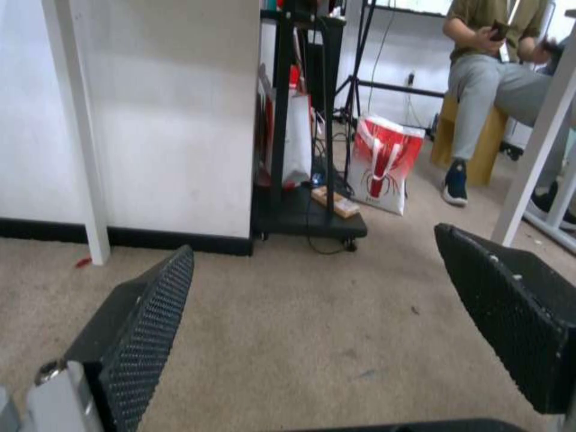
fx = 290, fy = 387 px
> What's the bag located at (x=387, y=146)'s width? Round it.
Approx. 26 cm.
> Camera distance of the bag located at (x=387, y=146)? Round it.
Approx. 128 cm.
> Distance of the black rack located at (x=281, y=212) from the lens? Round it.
Approx. 105 cm.
